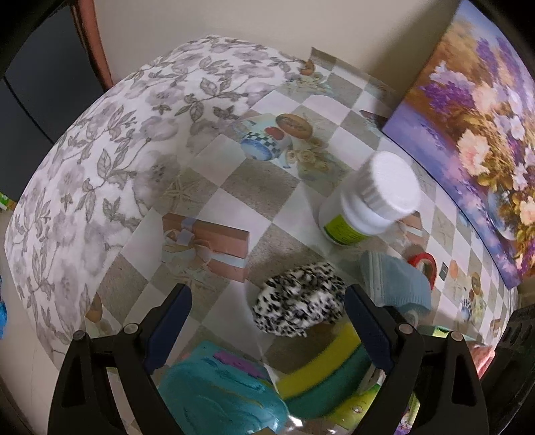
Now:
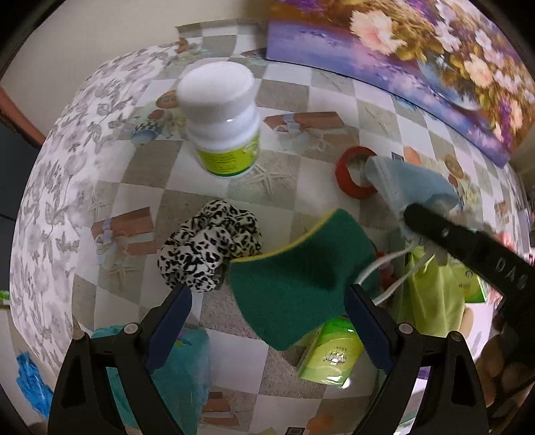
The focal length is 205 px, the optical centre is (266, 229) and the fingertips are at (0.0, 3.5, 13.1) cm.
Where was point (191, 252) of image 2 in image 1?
[306, 310]
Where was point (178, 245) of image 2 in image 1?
[289, 295]
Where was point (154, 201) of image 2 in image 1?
[257, 230]
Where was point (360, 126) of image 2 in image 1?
[431, 233]
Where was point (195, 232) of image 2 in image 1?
[305, 288]
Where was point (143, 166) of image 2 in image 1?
[251, 183]
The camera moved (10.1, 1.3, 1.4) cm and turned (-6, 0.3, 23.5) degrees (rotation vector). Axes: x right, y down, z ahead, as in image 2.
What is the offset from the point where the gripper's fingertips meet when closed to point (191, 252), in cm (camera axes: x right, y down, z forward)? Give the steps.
In image 1: (306, 310)
Lens distortion: small
Corrected for the turn = (306, 310) rotated by (6, -0.3, -23.5) degrees = (328, 265)
Parallax in x = 328 - 191 = 137 px
Pixels from centre = 328 - 266 = 62 px
Depth = (focal length * move right - pixels from centre * move ahead) / parallax = (205 * 10.1 - 62 * 1.4) / 137 = (2070.5 - 86.8) / 137 = 1983.7 / 137 = 14.5 cm
Right of the camera ~ -5.6 cm
Down from the camera ~ 1.7 cm
Offset = (right, down, depth) - fingertips = (-5.6, 1.7, 14.5) - (0.0, 3.5, 13.1) = (-5.6, -1.8, 1.4) cm
Between the fingers? no
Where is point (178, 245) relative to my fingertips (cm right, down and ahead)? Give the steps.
In image 1: (289, 295)
Lens distortion: small
Corrected for the turn = (289, 295) rotated by (6, -0.3, -23.5) degrees = (307, 259)
Parallax in x = 307 - 178 = 129 px
Pixels from centre = 307 - 266 = 41 px
Depth = (focal length * move right - pixels from centre * move ahead) / parallax = (205 * 10.1 - 41 * 1.4) / 129 = (2070.5 - 57.4) / 129 = 2013.1 / 129 = 15.6 cm
Right of the camera ~ -7.2 cm
Down from the camera ~ 1.2 cm
Offset = (right, down, depth) - fingertips = (-7.2, 1.2, 15.6) - (0.0, 3.5, 13.1) = (-7.2, -2.3, 2.5) cm
Between the fingers? no
